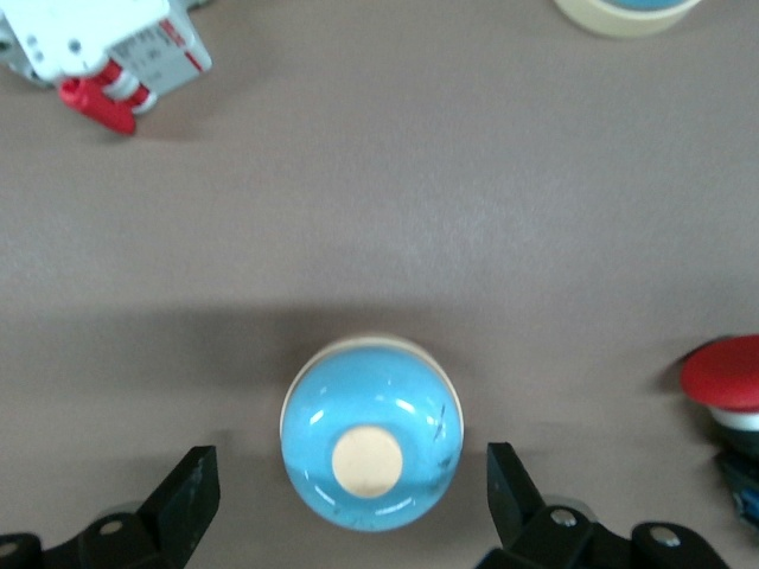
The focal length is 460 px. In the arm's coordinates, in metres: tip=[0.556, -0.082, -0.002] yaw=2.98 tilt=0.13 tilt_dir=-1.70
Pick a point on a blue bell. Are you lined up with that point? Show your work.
Blue bell: pixel (369, 434)
Where the gripper would land: (351, 453)
Gap right in the image: about 0.007 m
Gap up in the image: about 0.016 m
Image right, in the arm's axes = (cos(yaw), sin(yaw)) = (cos(2.98), sin(2.98)) = (-0.987, 0.161)
Image up, in the arm's axes = (-sin(yaw), cos(yaw)) = (-0.161, -0.987)
Move = gap right * image right + gap up * image up = 0.007 * (-0.987, 0.161) + 0.016 * (-0.161, -0.987) = (-0.009, -0.015) m
New position = tip + move = (0.556, -0.082) + (-0.009, -0.015) = (0.547, -0.097) m
Distance to move = sqrt((-0.009)^2 + (-0.015)^2) = 0.017 m
Lined up (within 0.02 m)? 0.017 < 0.02, so yes
